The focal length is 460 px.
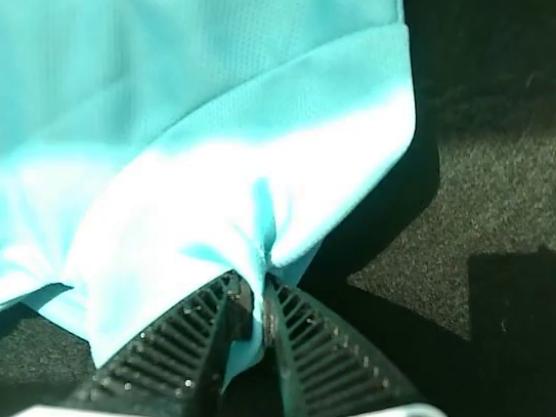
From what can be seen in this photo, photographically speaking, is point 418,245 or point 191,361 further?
point 418,245

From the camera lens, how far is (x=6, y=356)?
19.3 centimetres

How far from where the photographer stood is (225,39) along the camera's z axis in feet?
0.462

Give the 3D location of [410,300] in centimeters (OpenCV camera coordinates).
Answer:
(4.9, 3.4, 17.4)

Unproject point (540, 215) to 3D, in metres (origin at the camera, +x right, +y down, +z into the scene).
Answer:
(0.088, 0.002, 0.159)

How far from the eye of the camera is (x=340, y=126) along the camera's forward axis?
13.4 cm

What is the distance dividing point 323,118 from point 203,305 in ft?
0.206

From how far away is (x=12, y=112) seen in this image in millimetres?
152

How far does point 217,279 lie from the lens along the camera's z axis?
0.420 ft

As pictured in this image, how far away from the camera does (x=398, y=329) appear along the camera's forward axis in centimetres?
17.7

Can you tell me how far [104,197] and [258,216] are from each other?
53mm

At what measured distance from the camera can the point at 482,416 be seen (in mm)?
182

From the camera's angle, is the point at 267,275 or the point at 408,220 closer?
the point at 267,275

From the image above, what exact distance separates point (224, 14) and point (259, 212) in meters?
0.060

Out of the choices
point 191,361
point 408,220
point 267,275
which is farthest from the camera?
point 408,220

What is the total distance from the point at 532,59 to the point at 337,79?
2.47 inches

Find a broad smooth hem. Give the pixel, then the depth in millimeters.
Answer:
(283, 114), 138 millimeters

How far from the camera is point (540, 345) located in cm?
17.2
